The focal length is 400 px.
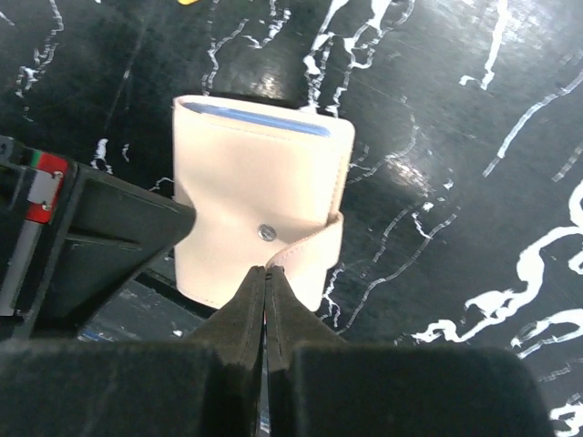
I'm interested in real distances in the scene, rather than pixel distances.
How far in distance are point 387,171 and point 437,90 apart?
4.0 cm

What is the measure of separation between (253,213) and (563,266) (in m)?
0.15

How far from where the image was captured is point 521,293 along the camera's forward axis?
212mm

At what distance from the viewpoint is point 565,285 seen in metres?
0.21

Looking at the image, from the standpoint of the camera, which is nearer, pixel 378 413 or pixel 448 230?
pixel 378 413

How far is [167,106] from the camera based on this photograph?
178mm

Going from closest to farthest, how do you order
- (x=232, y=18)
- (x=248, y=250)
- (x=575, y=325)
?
(x=232, y=18), (x=248, y=250), (x=575, y=325)

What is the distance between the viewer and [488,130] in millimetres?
172

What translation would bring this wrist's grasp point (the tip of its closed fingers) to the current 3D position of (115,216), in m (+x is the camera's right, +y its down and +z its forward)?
(-0.058, -0.021, -0.001)

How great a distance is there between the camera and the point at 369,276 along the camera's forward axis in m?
0.21

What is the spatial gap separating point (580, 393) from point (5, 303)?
0.985 ft

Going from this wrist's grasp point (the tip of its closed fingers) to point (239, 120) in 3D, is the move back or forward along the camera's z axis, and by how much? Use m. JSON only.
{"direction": "forward", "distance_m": 0.020}

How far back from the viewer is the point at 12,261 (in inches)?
4.18

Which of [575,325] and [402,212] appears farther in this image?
[575,325]

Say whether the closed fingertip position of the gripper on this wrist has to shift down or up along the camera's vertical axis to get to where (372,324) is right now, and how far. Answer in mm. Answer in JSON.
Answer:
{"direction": "down", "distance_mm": 41}

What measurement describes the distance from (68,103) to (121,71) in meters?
0.03

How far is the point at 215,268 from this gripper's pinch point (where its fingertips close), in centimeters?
6.1

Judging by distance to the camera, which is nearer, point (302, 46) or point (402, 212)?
point (302, 46)

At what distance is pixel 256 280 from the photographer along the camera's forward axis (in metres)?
0.12

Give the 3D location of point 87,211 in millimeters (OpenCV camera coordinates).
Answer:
(-72, -2, 136)

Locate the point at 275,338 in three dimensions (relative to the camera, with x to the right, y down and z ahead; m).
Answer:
(-0.003, 0.025, 0.081)

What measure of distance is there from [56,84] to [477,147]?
193 millimetres

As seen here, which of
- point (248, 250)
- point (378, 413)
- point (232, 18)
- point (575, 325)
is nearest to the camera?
point (378, 413)

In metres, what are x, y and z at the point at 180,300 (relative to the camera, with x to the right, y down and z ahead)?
(-0.070, 0.052, 0.245)

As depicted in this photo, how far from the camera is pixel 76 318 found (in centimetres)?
14.4

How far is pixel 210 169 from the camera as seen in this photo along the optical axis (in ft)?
0.58

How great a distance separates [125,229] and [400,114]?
12.4cm
